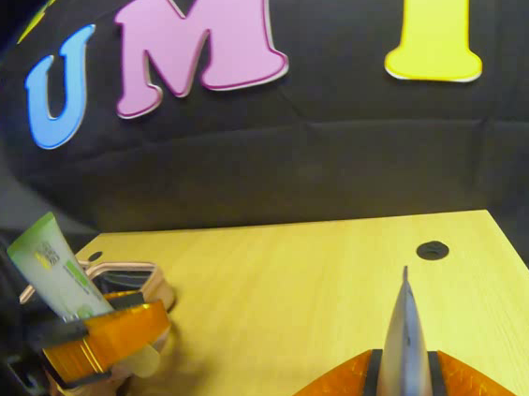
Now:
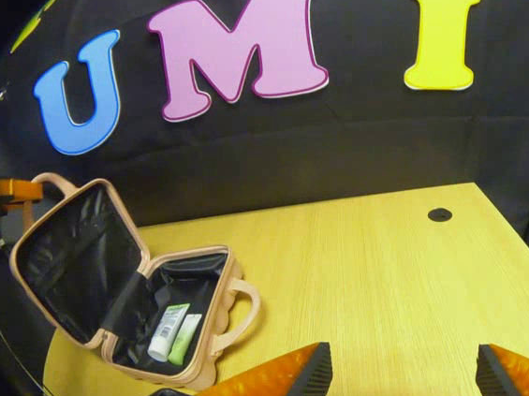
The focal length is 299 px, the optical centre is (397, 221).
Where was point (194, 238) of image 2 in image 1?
[149, 251]
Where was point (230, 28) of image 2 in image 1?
[185, 14]
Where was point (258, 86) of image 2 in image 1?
[208, 77]
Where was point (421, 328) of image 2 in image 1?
out of view
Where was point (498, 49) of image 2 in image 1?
[513, 34]
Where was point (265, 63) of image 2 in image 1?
[216, 50]
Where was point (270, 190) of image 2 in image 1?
[229, 205]
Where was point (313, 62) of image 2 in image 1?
[269, 46]
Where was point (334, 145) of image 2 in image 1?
[300, 152]
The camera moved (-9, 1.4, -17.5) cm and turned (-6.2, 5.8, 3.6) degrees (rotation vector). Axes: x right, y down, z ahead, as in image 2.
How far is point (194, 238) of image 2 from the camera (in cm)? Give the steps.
Same point in image 1: (149, 251)
Lens distortion: too large to triangulate
Estimated depth ≈ 63.0 cm
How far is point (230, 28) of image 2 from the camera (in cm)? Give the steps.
Same point in image 1: (185, 14)
Lens distortion: too large to triangulate
Estimated depth ≈ 37.4 cm
